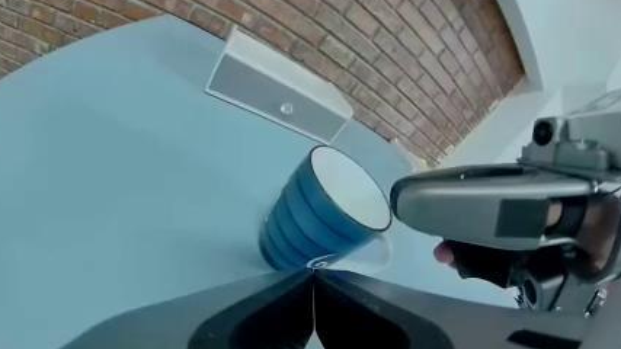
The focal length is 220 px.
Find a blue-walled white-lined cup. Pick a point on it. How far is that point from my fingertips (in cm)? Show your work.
Where the fingertips would meet: at (321, 264), depth ≈ 11.0 cm
Blue-walled white-lined cup: at (330, 207), depth ≈ 12.0 cm
Ahead = object depth - fingertip depth = 12.0 - 11.0 = 1.0 cm
Right of the fingertips ≈ 0.6 cm
Down from the fingertips ≈ -2.9 cm
Distance = √(ahead² + right² + down²) = √(1.0² + 0.6² + (-2.9)²) = 3.1 cm
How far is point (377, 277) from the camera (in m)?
0.235
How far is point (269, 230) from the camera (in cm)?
16.1
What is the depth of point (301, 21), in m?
0.534
